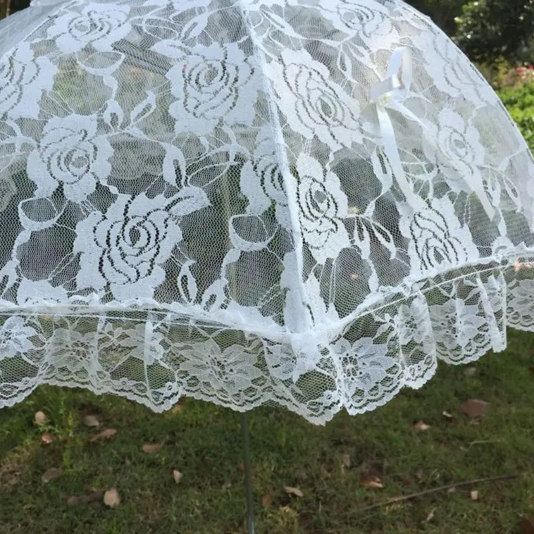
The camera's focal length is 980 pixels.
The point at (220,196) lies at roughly 86.6 cm from the camera.
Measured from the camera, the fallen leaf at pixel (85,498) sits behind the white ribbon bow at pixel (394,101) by 46.2 cm.
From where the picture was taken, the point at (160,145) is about 87.6 cm away.
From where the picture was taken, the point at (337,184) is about 87.6 cm away.
